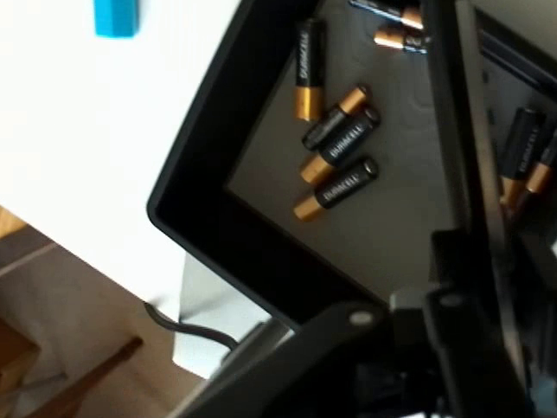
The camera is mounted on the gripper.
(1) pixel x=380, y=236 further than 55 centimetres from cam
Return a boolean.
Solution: false
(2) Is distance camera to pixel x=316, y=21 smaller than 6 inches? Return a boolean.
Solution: false
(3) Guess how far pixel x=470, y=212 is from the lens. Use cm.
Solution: 15.3 centimetres
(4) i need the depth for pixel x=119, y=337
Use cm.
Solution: 161.4 centimetres
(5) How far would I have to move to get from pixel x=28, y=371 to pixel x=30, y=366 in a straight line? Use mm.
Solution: 32 millimetres
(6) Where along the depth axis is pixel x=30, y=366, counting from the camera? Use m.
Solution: 1.809 metres
